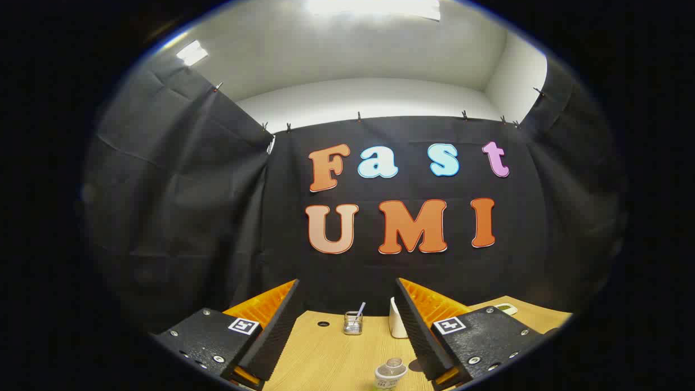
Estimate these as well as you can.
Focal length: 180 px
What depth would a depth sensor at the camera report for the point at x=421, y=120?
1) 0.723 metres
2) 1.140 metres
2
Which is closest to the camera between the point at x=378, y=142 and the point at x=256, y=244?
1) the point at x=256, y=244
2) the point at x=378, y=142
1
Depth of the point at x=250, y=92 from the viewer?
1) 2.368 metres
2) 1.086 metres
1
